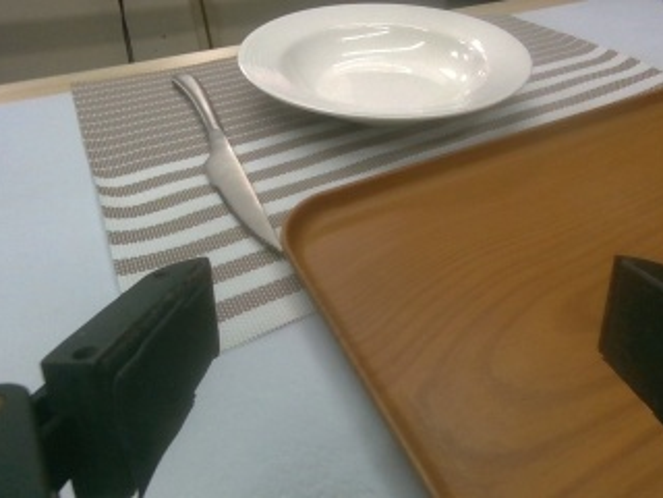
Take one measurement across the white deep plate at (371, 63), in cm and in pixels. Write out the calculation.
True size ≈ 20.3 cm
Edge pixels: (239, 63), (531, 63)
Size in the image = 531 - 239 = 292 px
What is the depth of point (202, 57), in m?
0.42
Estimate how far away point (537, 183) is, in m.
0.26
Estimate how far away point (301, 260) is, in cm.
21.4
